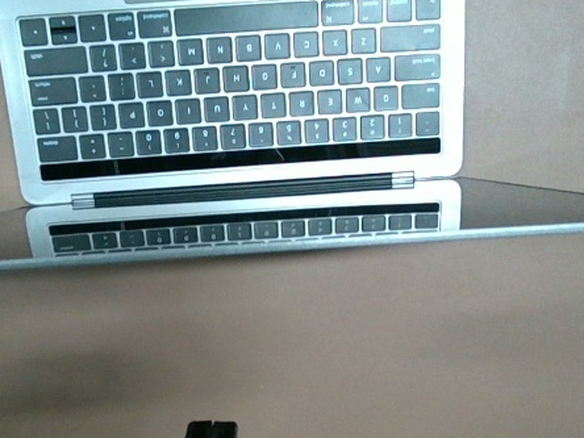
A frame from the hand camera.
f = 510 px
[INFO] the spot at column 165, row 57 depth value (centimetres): 33.2
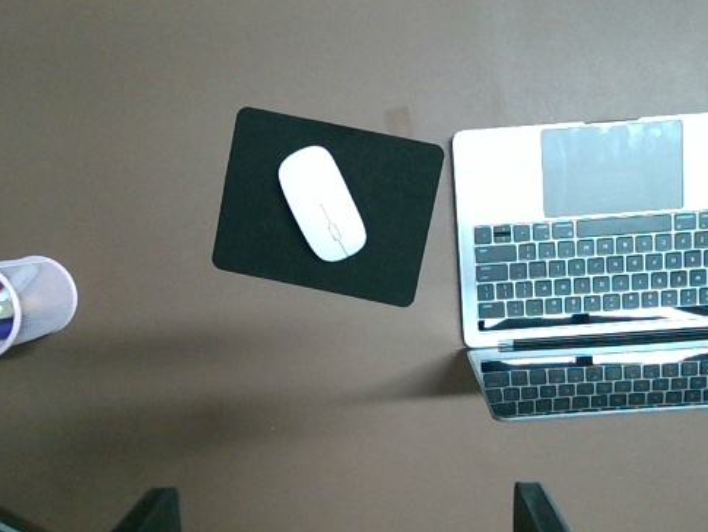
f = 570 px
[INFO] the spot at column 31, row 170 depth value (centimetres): 58.5
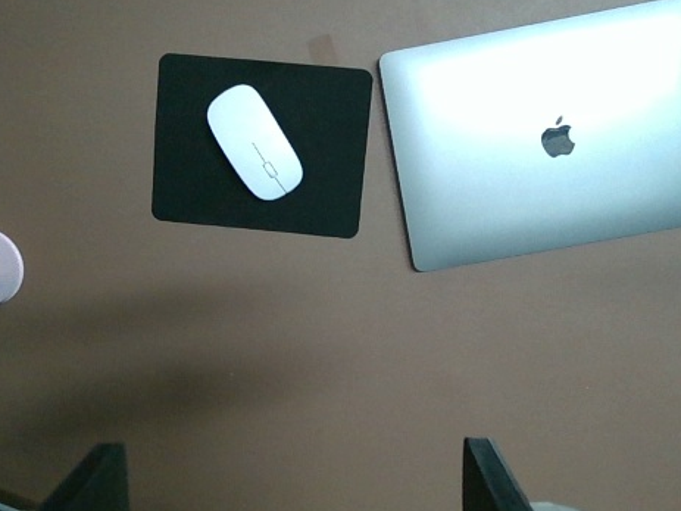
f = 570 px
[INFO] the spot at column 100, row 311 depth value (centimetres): 58.1
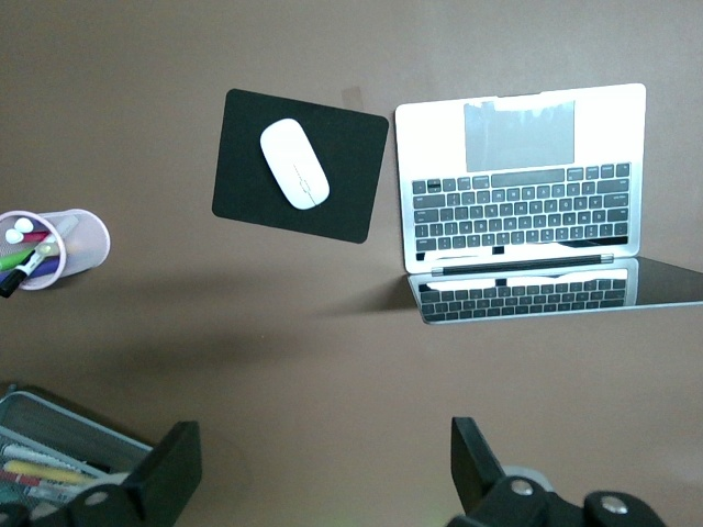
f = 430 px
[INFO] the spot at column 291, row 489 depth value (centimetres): 63.1
